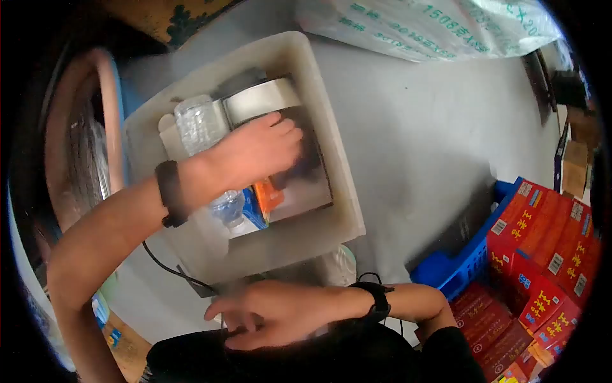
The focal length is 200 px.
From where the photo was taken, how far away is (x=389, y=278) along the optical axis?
1.834 ft

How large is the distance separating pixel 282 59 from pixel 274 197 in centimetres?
23.8

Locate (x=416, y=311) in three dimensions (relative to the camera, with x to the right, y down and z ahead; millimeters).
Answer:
(157, 173, 214)

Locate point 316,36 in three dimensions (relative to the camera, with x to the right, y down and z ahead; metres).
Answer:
(0.021, -0.380, 0.368)

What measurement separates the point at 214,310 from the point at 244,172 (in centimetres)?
16.7

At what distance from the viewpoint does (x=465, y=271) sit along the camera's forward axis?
41.1cm

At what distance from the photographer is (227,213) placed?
0.278 meters

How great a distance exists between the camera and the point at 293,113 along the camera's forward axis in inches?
13.13

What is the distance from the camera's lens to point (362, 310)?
0.186m

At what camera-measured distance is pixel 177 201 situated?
0.524 ft

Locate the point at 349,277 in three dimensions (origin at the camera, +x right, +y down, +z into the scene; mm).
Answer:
(104, 215, 455)

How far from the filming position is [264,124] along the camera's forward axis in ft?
0.739

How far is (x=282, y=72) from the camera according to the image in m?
0.248

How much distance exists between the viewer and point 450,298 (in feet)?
1.394

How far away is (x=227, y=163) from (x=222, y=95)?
0.140 m
